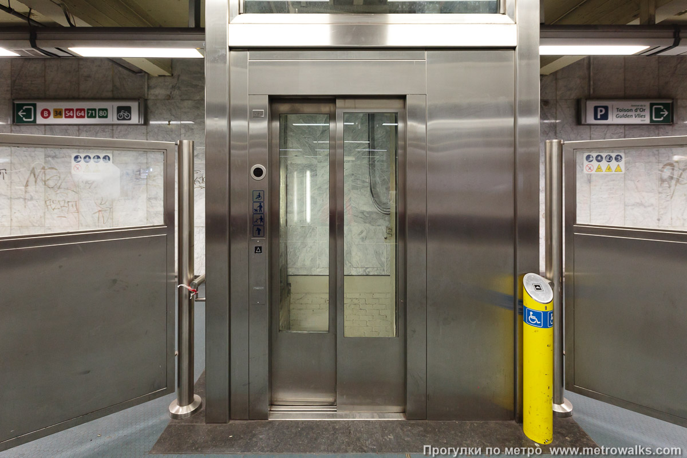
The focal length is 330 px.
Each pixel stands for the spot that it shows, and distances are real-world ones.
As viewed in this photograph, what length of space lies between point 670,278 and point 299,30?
287cm

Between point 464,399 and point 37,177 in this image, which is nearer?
point 37,177

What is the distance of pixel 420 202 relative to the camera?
2322 mm

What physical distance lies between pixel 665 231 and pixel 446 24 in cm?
193

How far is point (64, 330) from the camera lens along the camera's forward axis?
1.97 m

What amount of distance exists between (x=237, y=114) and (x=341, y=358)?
1.91 m

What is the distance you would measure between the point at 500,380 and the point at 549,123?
4.69 m

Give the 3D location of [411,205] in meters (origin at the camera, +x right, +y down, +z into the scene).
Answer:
(0.48, -0.16, 2.32)

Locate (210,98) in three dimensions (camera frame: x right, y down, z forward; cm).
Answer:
(-92, -91, 227)

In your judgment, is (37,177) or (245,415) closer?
(37,177)

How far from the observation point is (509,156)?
230 cm

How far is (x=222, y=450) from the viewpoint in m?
2.05

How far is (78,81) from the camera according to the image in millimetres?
5297

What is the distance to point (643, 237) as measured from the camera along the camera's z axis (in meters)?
2.05

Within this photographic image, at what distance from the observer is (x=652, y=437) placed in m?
2.18

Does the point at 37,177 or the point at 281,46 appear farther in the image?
the point at 281,46

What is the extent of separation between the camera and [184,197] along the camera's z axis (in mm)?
2357

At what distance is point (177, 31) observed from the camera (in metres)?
3.39

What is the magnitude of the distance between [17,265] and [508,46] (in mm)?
3359

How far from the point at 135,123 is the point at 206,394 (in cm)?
477

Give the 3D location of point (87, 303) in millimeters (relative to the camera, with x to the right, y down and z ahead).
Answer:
(-1589, 461, 2033)
